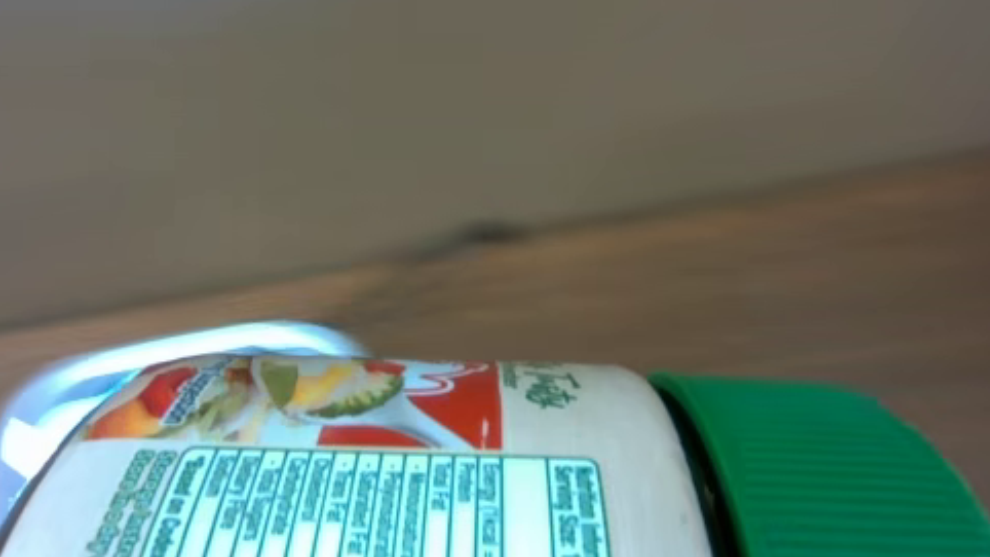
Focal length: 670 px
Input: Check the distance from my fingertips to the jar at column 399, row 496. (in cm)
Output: 4.1 cm from the fingertips.
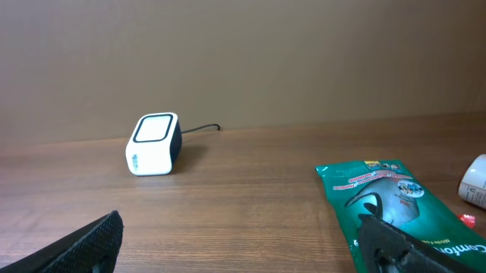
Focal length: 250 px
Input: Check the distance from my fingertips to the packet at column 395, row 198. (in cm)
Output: 30.7 cm from the fingertips.
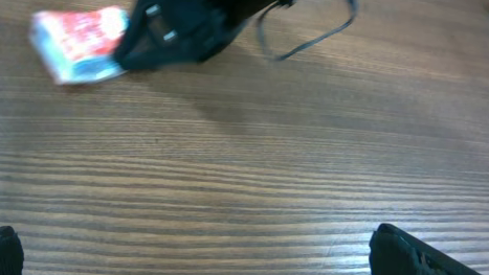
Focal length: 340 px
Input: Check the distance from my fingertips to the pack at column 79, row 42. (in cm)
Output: 20.6 cm from the fingertips.
